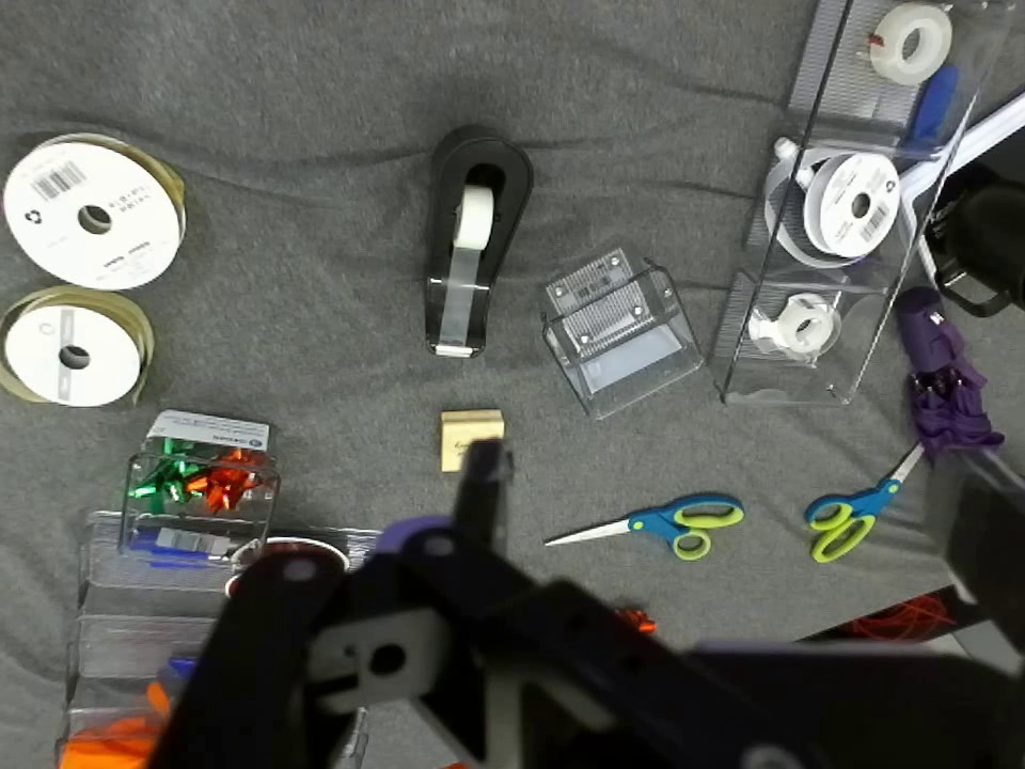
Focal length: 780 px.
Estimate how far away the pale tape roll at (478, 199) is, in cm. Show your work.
True size ≈ 4.2 cm
Edges: (470, 248), (479, 187)
Size in the image = √((479 − 470)² + (248 − 187)²) = 62 px
Distance from the camera = focal length × true size ÷ size in the image = 780 × 4.2 ÷ 62 = 52.8 cm
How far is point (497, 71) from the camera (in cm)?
54.3
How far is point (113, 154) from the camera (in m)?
0.502
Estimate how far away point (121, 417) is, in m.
0.620
